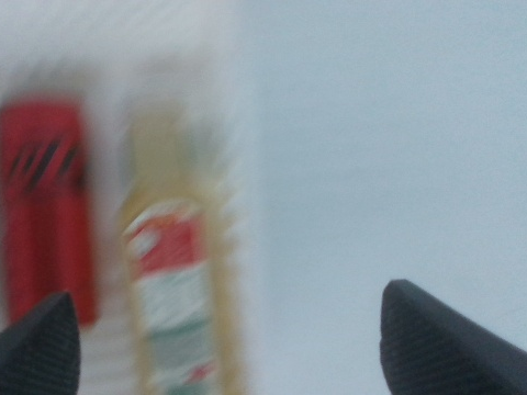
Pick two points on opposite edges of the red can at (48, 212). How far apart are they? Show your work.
Real span ≈ 4.7 cm
Edge pixels: (3, 216), (89, 209)
Apparent span = √((89 − 3)² + (216 − 209)²) = 86 px
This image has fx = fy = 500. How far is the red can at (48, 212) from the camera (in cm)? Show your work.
Depth = focal length × real span / apparent span = 500 × 4.7 / 86 = 27.3 cm
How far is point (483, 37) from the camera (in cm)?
35.8
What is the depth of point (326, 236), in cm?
34.7
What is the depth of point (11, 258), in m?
0.279
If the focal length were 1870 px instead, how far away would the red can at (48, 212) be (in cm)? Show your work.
Depth = focal length × real span / apparent span = 1870 × 4.7 / 86 = 102.2 cm
